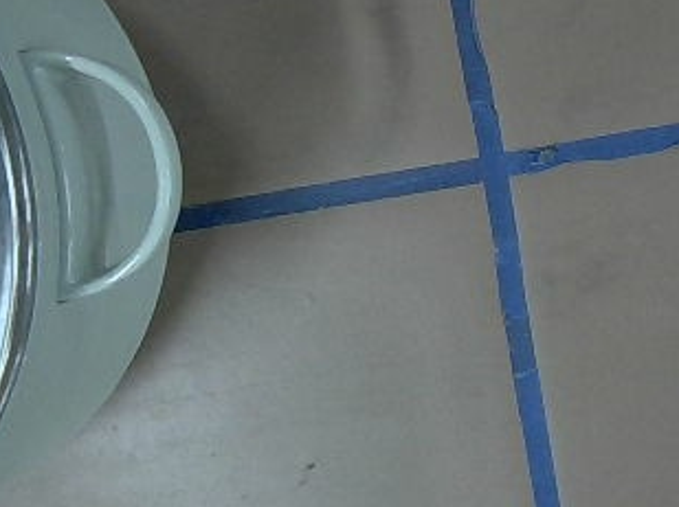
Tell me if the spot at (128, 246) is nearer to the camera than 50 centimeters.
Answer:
Yes
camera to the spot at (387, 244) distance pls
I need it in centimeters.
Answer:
40.5 centimeters
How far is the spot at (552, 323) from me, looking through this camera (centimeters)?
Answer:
39.9 centimeters
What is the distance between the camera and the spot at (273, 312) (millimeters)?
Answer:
416 millimeters
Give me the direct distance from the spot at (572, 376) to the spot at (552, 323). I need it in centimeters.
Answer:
2.3 centimeters
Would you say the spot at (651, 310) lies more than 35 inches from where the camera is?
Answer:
No
